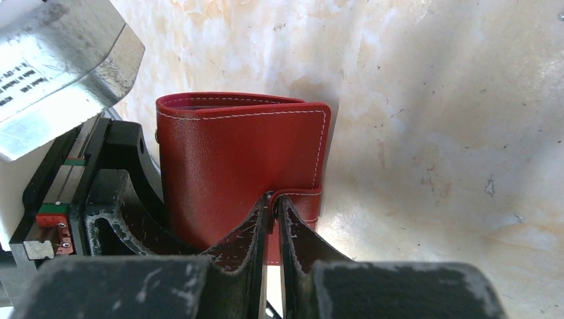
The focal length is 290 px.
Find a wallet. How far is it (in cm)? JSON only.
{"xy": [243, 141], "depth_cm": 12.7}
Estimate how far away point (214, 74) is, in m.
0.20
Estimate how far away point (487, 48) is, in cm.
8.3
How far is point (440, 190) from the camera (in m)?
0.10
